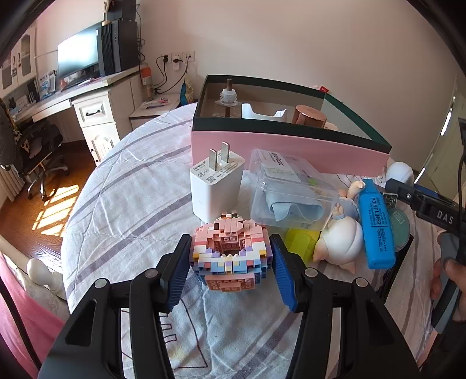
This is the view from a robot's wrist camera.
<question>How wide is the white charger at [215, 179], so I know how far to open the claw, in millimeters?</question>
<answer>It measures about 54 mm.</answer>
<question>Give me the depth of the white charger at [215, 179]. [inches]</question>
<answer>Estimated at 4.5 in.</answer>
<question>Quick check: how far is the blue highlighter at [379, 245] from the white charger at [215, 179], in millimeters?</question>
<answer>The distance is about 121 mm.</answer>
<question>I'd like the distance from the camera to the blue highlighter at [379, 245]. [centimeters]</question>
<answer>Around 8.4 cm.</answer>
